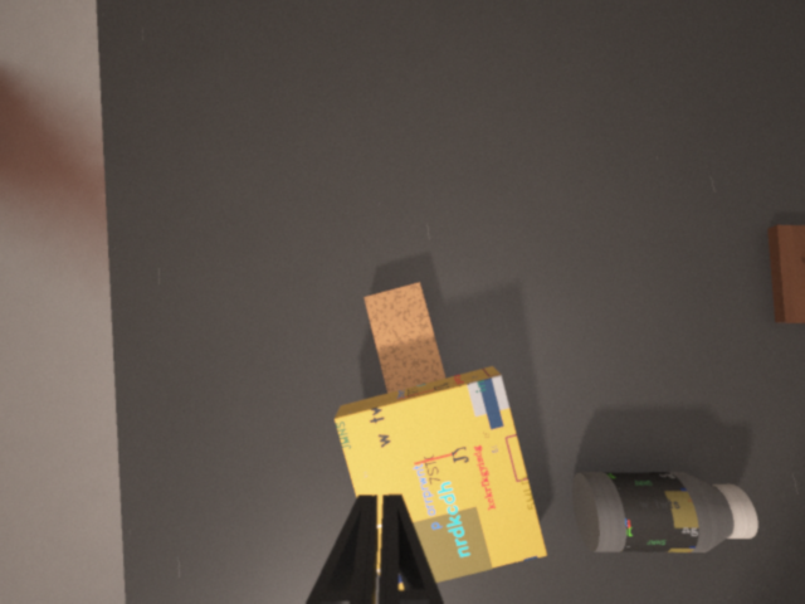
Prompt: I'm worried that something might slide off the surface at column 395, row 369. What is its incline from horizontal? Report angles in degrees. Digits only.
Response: 0

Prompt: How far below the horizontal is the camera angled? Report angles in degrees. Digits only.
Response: 81

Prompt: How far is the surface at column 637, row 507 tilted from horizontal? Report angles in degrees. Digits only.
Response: 24

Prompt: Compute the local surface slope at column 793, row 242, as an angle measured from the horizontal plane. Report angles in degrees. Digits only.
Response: 0

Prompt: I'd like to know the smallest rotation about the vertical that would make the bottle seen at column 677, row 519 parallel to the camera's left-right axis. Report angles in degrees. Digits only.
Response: 1

